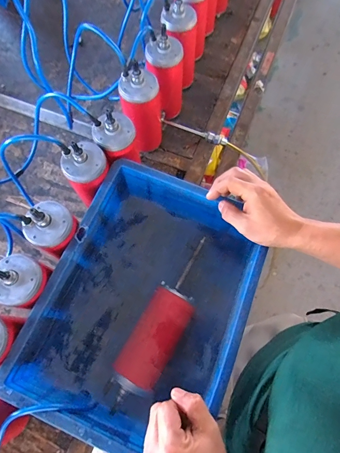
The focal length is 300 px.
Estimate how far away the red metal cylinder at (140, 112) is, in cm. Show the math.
Edge pixels: (134, 61), (152, 151)
Actual span ≈ 19.4 cm
Span in pixels = √((152 − 134)² + (151 − 61)²) = 92 px
Distance from the camera = focal length × actual span / span in pixels = 300 × 19.4 / 92 = 63.3 cm
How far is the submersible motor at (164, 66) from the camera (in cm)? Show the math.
Edge pixels: (165, 27), (165, 117)
Actual span ≈ 19.7 cm
Span in pixels = 117 − 27 = 90 px
Distance from the camera = focal length × actual span / span in pixels = 300 × 19.7 / 90 = 65.7 cm
